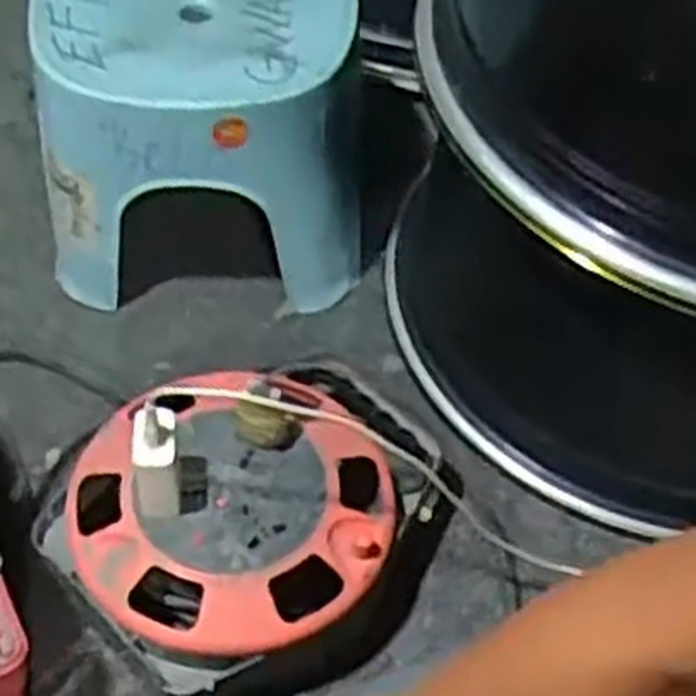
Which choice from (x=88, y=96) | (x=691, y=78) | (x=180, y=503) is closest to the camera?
(x=691, y=78)

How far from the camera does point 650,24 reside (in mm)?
570

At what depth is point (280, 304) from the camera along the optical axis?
92.0cm

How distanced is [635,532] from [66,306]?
0.469m

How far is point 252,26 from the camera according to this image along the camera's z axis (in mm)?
845

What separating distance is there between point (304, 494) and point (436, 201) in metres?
0.215

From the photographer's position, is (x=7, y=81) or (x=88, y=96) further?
(x=7, y=81)

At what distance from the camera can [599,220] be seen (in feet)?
2.150

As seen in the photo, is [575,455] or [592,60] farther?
[575,455]

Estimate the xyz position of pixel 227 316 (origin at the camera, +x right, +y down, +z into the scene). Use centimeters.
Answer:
(-9.5, -2.4, 91.8)

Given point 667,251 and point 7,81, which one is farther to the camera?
point 7,81

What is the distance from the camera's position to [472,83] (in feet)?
2.326

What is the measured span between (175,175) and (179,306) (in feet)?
0.433

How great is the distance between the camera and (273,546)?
0.687m

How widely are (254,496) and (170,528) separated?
5.5cm

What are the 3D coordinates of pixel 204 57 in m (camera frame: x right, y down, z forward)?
(-0.099, -0.200, 0.824)

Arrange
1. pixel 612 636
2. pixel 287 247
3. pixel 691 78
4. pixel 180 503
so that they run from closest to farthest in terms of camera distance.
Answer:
pixel 612 636 < pixel 691 78 < pixel 180 503 < pixel 287 247

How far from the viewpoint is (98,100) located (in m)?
0.780

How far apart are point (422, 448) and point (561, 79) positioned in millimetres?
270

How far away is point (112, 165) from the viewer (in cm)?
82.2

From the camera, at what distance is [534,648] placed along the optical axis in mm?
377

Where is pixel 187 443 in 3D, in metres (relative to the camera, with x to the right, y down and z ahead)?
(-0.103, 0.061, 0.737)

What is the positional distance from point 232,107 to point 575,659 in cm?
50.5
